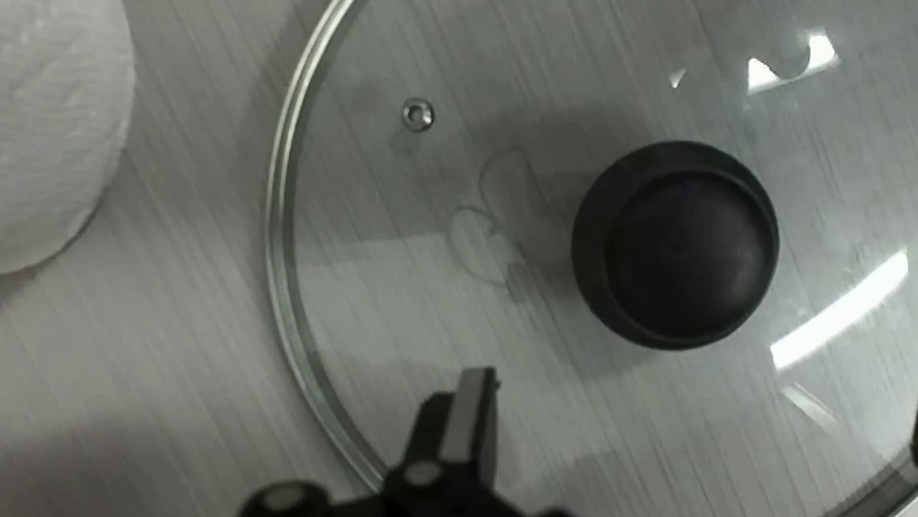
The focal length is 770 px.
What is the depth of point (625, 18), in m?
0.244
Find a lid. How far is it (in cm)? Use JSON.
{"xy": [657, 181], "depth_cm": 19.8}
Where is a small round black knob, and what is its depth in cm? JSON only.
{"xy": [676, 242], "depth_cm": 19.7}
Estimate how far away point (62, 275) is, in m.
0.255
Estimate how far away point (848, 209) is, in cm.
25.3
